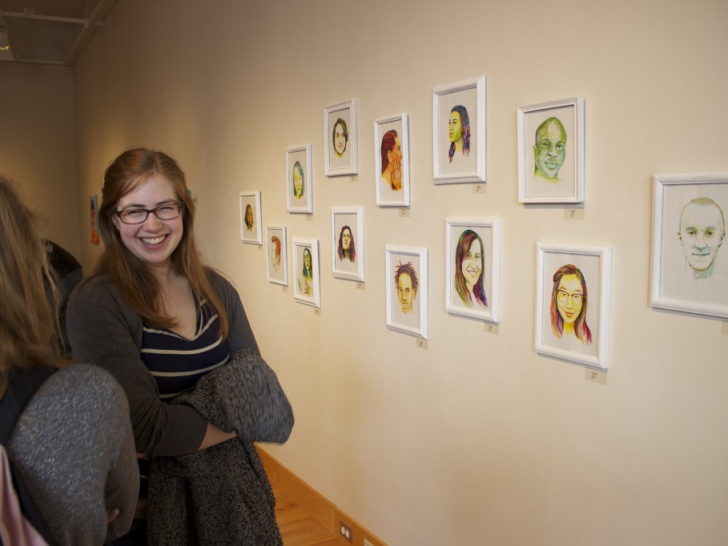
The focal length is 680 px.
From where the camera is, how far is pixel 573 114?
7.28 feet

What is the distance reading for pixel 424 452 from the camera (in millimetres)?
3173

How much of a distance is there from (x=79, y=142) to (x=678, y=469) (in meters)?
10.7

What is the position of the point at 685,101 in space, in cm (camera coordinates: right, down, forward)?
(89, -48, 191)

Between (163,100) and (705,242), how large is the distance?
5.67m

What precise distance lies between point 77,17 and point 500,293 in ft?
30.3

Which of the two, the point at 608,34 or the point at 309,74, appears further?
the point at 309,74

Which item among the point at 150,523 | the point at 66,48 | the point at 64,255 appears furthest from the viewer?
the point at 66,48

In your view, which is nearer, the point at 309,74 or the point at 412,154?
the point at 412,154

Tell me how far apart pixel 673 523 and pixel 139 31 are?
22.2ft

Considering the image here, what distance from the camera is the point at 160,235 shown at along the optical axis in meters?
1.90

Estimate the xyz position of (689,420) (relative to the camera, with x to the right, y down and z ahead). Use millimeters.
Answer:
(940, 427, 1987)

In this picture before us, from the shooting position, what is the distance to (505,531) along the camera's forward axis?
8.90 feet

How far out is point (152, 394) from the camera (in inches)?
68.0

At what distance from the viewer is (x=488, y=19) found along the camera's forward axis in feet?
8.41

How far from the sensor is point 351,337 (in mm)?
3704

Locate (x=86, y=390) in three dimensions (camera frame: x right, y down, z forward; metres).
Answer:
(-0.47, 0.20, 1.13)

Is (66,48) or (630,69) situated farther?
(66,48)

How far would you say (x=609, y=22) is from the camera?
2.11m

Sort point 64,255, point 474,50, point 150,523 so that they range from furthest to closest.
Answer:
point 64,255
point 474,50
point 150,523

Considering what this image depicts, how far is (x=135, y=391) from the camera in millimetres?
1693

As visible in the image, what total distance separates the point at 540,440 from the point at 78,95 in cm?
1037

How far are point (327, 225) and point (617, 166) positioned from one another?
197 centimetres
